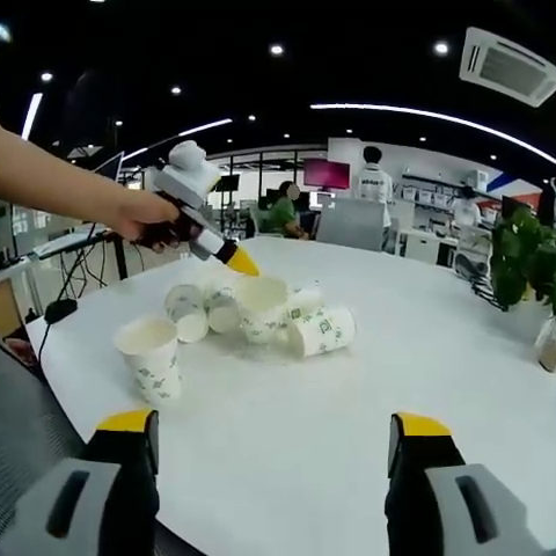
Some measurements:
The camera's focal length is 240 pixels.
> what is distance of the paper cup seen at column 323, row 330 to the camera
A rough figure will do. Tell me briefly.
That's 320 mm.
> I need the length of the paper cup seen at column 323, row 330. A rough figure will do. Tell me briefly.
Around 95 mm long.
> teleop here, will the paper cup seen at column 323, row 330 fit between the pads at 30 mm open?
no
